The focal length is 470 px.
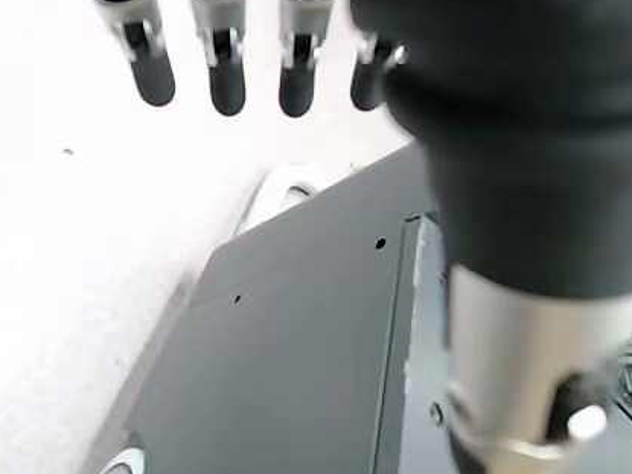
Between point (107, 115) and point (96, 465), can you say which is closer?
point (96, 465)

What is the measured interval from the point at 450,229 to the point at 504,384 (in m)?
0.026

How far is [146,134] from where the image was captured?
0.722 m

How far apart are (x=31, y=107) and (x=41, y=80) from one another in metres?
0.050

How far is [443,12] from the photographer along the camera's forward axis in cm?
5.4

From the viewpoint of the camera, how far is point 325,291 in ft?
1.232

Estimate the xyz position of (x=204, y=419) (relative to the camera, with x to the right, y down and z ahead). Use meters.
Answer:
(-0.093, 0.152, 0.383)

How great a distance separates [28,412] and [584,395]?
0.556 m

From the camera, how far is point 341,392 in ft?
0.949

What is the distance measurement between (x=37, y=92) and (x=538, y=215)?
0.712m

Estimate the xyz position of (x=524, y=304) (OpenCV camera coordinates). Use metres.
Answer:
(0.028, 0.009, 0.065)

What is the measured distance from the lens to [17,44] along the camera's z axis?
62.5 cm

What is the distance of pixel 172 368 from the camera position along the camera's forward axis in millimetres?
491

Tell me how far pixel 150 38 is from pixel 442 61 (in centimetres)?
11.0

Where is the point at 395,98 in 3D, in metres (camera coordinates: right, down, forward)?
(0.011, -0.019, 0.067)

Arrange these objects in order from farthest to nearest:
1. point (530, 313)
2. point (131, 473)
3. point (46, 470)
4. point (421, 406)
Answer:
point (46, 470) > point (131, 473) > point (421, 406) > point (530, 313)

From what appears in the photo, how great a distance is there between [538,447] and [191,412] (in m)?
0.379

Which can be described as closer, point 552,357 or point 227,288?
point 552,357

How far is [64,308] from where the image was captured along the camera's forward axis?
543 millimetres

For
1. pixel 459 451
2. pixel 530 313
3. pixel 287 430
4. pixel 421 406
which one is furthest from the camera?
pixel 287 430

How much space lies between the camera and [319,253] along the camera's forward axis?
0.423 meters

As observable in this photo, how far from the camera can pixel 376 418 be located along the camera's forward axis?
0.847ft

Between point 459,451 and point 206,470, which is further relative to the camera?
point 206,470
